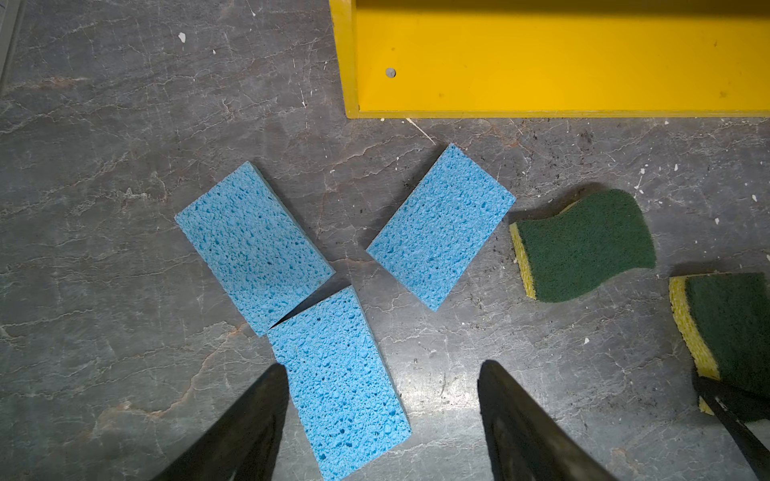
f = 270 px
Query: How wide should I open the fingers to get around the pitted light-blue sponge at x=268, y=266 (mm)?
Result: 76 millimetres.
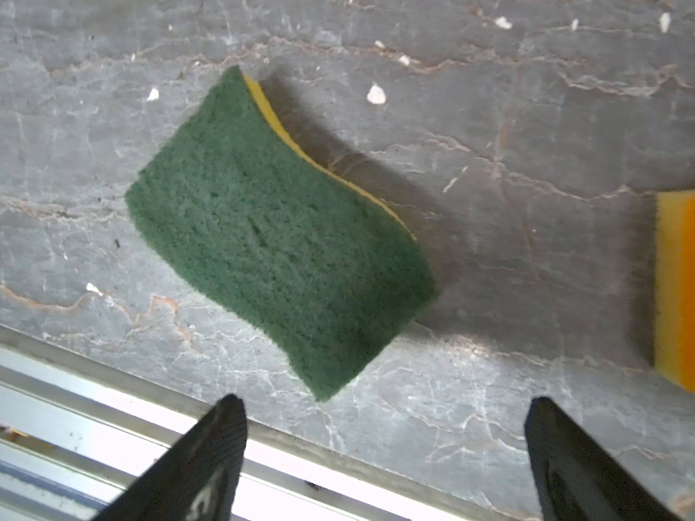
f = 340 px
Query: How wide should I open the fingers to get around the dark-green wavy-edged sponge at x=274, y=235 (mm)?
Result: 65 millimetres.
